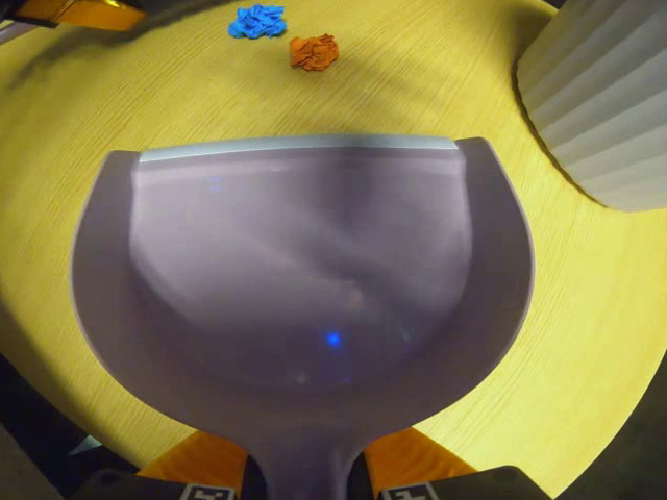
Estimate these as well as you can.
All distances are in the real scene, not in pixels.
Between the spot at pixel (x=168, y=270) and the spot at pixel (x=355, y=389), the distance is 11.5cm.
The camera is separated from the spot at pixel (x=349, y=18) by 22.5cm.
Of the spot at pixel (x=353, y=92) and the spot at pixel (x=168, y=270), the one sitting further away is the spot at pixel (x=353, y=92).
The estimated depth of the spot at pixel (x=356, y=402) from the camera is 12.7cm.
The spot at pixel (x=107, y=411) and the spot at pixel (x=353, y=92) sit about 32.0cm from each other.
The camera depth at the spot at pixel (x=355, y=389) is 14.0cm.
